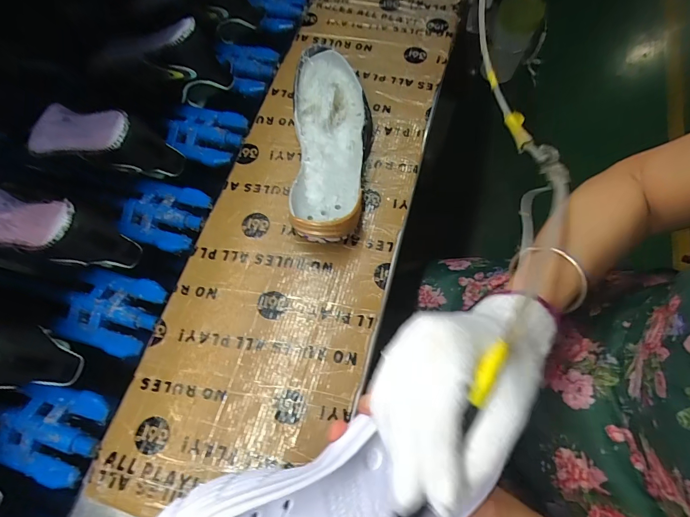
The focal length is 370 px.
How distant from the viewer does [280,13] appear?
25.22 inches

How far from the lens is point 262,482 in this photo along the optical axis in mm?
218

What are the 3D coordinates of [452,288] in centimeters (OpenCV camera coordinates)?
(15.8, 4.4, 54.4)

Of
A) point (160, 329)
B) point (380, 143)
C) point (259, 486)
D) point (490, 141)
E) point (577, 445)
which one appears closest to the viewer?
point (259, 486)

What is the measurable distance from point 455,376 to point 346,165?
31.1 centimetres

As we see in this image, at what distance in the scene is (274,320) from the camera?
406mm

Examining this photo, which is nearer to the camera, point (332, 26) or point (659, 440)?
point (659, 440)

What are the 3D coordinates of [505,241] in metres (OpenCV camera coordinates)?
(0.667, -0.071, 1.534)

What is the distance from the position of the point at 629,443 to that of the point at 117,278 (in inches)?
22.29

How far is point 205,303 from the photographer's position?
0.414 meters

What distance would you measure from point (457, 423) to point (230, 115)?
527 millimetres

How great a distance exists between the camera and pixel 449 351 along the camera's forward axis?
0.203 metres

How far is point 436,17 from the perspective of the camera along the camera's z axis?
567 mm

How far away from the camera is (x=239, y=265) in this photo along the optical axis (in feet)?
1.413

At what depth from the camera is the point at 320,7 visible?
0.585 metres

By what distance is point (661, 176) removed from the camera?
0.963 ft

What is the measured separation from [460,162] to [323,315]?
3.103 ft

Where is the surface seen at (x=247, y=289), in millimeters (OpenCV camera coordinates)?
(-111, 35, 420)

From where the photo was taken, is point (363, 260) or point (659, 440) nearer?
point (659, 440)

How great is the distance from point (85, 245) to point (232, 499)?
1.082 feet

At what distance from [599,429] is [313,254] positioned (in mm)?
321

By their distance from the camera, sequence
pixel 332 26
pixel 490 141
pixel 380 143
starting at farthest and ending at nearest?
pixel 490 141, pixel 332 26, pixel 380 143

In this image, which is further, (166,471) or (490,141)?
(490,141)
